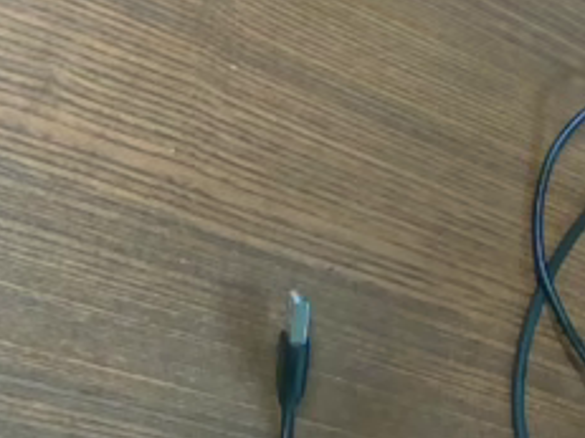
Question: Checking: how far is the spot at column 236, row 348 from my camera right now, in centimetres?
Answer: 23.8 centimetres.

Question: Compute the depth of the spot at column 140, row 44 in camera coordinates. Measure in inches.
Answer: Maybe 9.4 inches.

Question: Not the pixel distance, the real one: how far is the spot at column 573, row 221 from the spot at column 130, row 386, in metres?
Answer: About 0.169 metres.

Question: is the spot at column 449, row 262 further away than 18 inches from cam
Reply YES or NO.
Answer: NO

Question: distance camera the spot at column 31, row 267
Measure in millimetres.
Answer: 217 millimetres, roughly.

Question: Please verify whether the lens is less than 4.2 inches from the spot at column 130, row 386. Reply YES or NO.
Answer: NO

